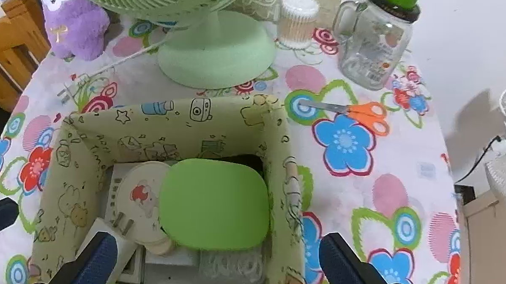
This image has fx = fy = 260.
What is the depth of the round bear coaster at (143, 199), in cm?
23.1
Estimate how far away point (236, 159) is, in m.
0.273
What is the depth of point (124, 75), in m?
0.362
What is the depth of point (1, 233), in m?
0.263
